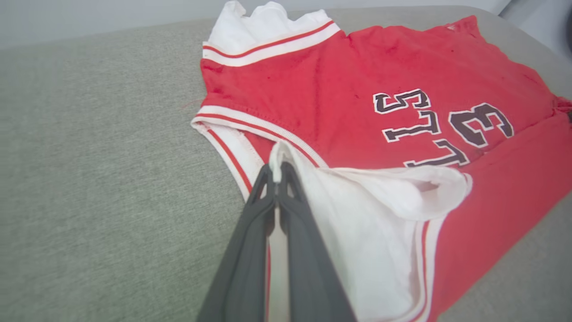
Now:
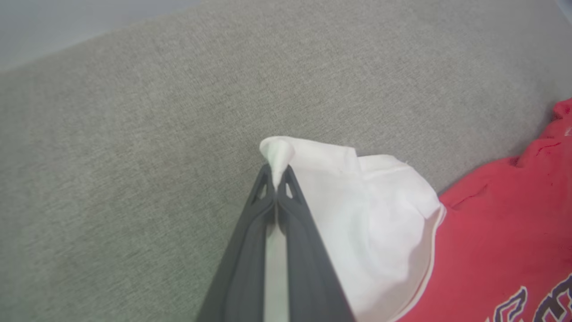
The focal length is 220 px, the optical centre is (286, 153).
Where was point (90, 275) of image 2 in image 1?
[189, 77]
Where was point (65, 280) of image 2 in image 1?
[175, 77]
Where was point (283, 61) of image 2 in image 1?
hidden
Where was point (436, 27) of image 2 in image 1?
[420, 21]
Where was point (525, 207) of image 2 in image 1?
[511, 115]
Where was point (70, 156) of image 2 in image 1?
[192, 39]
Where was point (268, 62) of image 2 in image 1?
hidden
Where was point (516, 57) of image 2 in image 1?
[491, 42]
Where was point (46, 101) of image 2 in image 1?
[183, 23]
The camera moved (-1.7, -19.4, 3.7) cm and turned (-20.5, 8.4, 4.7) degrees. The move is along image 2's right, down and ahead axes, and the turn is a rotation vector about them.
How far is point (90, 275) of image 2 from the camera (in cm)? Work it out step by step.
Same point in image 1: (189, 77)
Lens distortion: too large to triangulate
Depth by eye ≈ 11.5 cm
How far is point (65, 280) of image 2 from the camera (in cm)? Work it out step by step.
Same point in image 1: (175, 77)
Lens distortion: too large to triangulate
Depth by eye ≈ 11.2 cm
